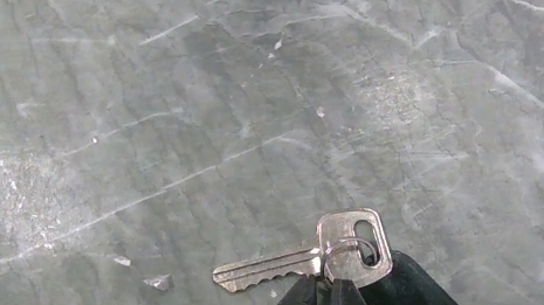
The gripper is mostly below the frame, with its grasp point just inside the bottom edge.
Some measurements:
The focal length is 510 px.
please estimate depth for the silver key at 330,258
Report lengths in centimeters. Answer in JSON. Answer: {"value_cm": 15.4}
